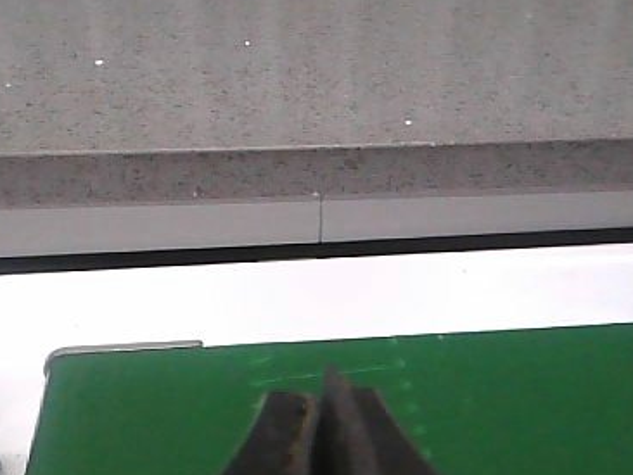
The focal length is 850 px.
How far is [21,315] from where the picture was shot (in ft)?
1.87

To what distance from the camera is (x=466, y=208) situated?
624 millimetres

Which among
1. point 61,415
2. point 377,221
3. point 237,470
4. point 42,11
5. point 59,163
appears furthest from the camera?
point 42,11

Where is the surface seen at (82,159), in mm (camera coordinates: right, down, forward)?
(-155, -51, 562)

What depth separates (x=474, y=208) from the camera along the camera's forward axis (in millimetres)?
625

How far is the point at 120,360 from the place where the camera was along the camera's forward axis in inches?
17.06

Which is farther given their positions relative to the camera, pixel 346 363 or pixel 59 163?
pixel 59 163

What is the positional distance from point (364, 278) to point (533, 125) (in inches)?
6.39

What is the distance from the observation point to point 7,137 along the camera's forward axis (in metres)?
0.57

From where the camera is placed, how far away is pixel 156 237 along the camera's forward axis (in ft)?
2.01

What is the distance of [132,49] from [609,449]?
49.5 cm

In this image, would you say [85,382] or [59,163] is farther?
[59,163]

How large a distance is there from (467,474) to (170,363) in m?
0.16

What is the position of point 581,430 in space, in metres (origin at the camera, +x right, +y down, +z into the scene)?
(0.125, 0.091, 0.400)

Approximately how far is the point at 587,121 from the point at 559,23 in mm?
196

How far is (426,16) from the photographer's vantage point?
77.6 cm

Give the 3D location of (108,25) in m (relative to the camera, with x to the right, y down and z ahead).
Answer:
(-0.182, -0.186, 0.747)

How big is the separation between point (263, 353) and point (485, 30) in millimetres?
431

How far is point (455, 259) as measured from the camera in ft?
2.07

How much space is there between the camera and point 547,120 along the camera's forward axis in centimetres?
61.1

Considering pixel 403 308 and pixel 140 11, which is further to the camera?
pixel 140 11

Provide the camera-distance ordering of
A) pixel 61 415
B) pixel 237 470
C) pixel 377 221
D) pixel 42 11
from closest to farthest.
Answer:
1. pixel 237 470
2. pixel 61 415
3. pixel 377 221
4. pixel 42 11

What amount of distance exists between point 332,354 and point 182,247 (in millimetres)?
216
